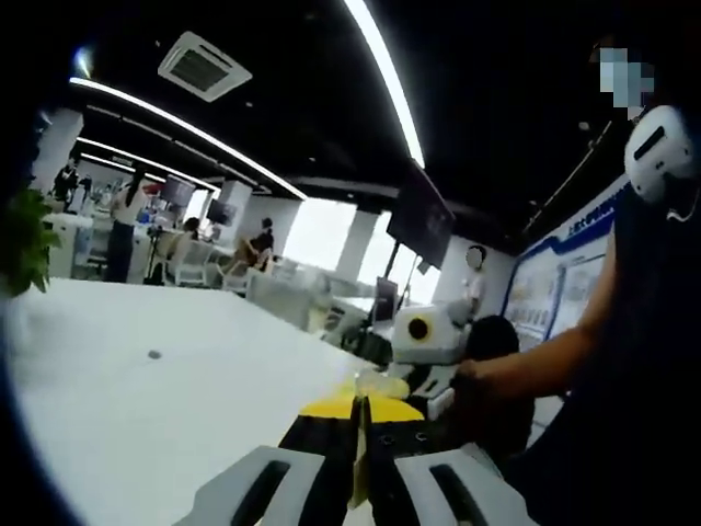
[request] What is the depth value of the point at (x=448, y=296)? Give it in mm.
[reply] The camera is 4150 mm from the point at (x=448, y=296).
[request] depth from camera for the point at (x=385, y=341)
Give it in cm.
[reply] 95.7 cm from the camera.
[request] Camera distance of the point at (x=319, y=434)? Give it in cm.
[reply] I'd estimate 6.9 cm.
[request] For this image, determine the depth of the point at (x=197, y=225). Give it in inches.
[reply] Depth: 86.6 in.
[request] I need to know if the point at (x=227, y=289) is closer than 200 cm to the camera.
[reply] No
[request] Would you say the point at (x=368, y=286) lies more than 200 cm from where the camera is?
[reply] Yes
